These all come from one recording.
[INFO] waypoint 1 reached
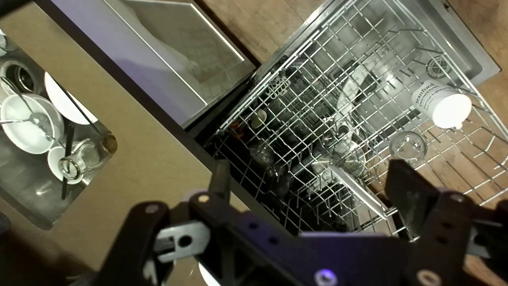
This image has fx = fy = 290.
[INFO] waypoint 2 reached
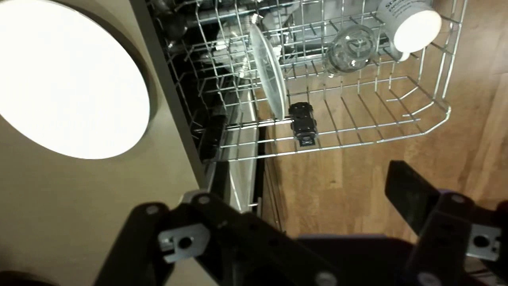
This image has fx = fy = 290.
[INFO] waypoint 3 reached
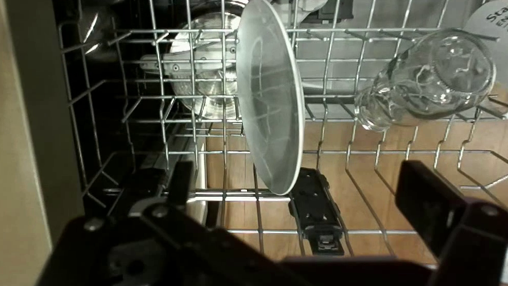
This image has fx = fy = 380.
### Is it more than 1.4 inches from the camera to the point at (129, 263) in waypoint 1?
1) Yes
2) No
1

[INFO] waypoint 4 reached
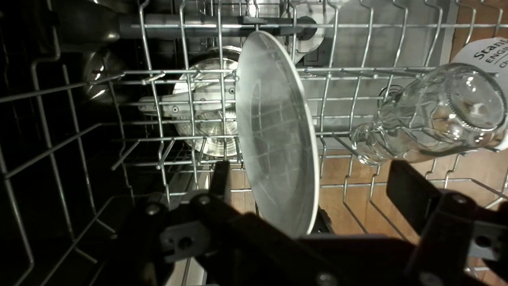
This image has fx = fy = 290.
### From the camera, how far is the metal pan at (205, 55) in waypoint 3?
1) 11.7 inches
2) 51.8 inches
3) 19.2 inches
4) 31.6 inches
3

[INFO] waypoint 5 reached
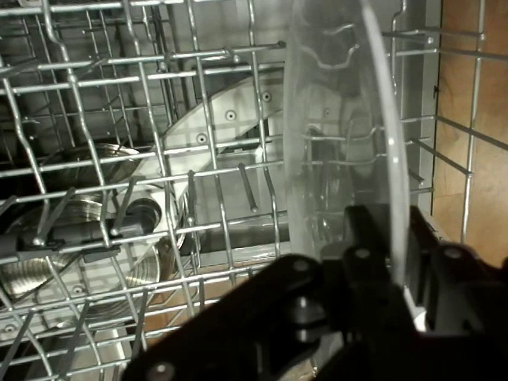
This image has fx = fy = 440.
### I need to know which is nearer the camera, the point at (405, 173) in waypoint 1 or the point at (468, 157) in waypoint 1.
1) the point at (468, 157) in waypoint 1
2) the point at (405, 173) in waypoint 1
2

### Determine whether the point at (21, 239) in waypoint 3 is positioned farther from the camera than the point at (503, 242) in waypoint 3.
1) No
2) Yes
2

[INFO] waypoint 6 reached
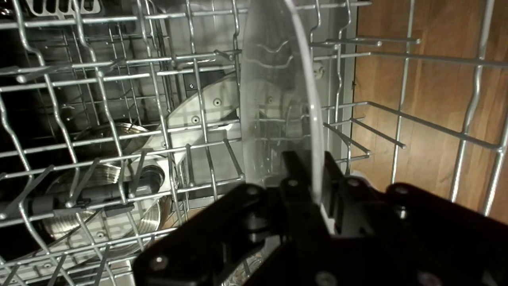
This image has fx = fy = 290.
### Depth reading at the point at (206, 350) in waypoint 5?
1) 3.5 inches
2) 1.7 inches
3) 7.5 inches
1

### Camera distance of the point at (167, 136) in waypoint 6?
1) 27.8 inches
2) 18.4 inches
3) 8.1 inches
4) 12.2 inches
4

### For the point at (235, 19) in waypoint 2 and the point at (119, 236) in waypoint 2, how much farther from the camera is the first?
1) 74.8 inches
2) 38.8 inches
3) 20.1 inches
3

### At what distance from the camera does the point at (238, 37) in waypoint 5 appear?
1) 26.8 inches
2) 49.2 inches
1

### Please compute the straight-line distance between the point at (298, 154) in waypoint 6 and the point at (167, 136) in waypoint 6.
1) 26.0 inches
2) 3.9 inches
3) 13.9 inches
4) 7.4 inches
4

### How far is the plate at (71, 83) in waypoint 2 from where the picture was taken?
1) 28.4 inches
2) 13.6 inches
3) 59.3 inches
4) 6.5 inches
2

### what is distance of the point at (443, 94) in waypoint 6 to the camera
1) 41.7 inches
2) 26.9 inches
1

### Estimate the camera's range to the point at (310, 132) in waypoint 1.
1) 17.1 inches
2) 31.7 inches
2

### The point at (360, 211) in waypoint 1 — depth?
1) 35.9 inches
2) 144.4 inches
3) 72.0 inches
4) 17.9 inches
1

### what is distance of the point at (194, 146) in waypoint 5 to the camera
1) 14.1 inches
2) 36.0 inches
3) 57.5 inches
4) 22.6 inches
1

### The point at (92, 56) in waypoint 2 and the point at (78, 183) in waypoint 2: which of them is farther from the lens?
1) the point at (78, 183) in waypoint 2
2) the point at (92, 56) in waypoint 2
1

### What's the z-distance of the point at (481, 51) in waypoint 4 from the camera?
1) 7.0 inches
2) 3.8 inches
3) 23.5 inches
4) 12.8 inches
4

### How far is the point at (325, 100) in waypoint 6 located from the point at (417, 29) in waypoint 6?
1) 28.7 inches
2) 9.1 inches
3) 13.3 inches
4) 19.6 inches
4

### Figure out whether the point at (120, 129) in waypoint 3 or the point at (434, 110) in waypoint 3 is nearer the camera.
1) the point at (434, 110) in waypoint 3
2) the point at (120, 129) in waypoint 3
1

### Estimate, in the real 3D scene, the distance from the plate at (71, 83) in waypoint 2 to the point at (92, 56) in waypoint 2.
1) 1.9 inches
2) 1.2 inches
1

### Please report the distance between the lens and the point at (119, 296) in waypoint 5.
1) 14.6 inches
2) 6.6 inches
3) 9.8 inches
1

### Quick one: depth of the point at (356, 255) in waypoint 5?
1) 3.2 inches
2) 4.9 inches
2

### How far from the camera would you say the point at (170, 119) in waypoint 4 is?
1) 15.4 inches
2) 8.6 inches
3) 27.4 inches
1

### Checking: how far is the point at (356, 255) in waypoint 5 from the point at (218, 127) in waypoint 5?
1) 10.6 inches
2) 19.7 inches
1

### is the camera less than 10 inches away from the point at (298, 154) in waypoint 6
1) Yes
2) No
1

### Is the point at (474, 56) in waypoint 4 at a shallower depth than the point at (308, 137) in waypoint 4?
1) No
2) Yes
1

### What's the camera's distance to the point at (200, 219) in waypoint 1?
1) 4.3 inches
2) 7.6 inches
1

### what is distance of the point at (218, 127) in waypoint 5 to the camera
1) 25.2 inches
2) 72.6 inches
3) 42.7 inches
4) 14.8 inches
4

